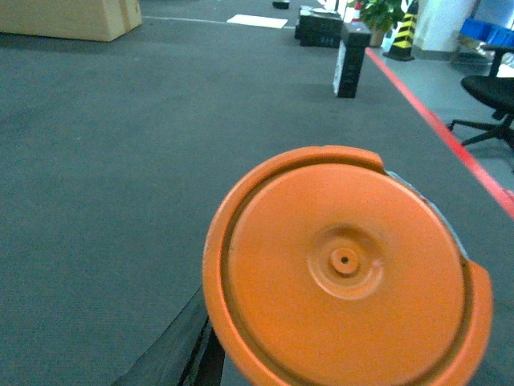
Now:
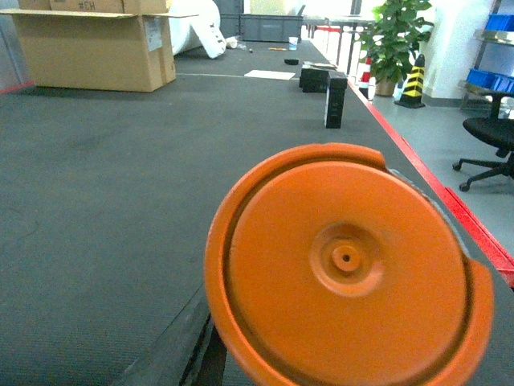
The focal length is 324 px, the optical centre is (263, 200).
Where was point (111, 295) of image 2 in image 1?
out of view
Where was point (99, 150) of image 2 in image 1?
[37, 132]
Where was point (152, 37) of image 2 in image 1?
out of view
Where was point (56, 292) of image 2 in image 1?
out of view
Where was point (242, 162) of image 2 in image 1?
[237, 150]
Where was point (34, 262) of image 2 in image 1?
out of view
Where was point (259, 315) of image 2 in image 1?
moved
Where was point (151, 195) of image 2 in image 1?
[111, 212]
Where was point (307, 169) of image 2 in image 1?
moved
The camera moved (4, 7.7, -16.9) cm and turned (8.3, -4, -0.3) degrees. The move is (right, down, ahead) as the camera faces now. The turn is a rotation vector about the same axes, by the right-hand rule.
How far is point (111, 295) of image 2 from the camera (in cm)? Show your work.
In image 1: out of view, so can't triangulate
Depth by eye ≈ 36.9 cm
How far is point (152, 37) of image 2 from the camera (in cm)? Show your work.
In image 1: out of view, so can't triangulate
Depth by eye ≈ 113.3 cm
